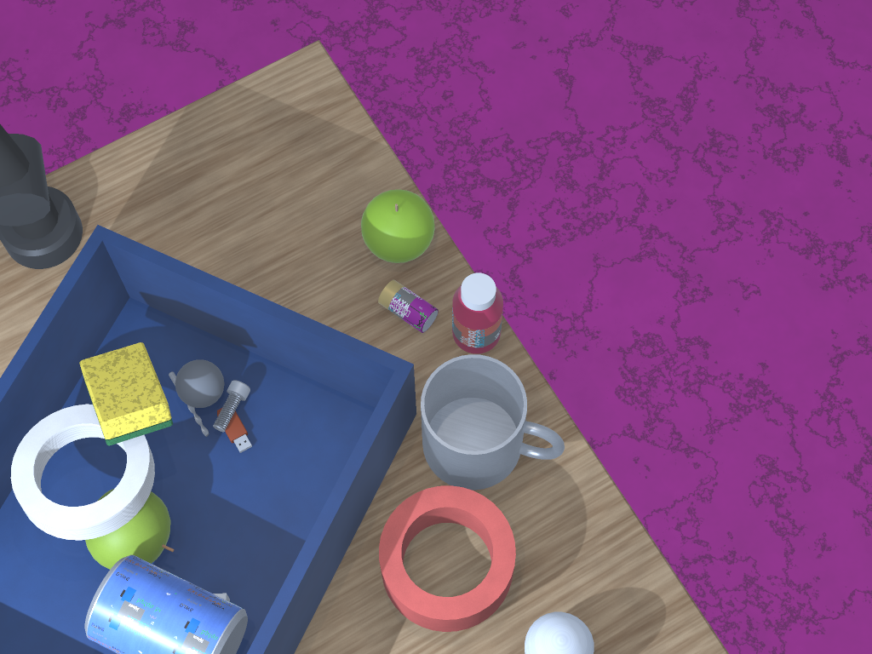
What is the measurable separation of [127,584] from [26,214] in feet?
1.143

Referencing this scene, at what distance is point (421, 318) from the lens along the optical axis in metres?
1.319

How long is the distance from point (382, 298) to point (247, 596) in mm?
292

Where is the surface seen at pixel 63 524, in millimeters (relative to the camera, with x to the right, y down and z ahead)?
(-297, 157, 1167)

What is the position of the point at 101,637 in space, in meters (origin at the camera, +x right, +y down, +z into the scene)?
(-0.262, 0.244, 1.151)

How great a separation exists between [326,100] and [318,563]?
0.492m

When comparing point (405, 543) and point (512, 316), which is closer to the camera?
point (405, 543)

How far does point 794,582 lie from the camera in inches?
76.31

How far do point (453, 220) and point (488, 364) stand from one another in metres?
0.942

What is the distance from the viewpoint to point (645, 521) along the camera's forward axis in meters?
1.972

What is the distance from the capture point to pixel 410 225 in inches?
51.90

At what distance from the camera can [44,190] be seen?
1.271 meters

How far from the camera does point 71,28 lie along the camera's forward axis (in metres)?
2.291

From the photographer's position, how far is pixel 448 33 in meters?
2.282

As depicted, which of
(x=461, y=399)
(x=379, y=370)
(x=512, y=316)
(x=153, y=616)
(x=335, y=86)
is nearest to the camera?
(x=153, y=616)

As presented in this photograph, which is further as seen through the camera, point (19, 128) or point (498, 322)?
point (19, 128)

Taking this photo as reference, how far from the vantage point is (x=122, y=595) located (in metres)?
1.144
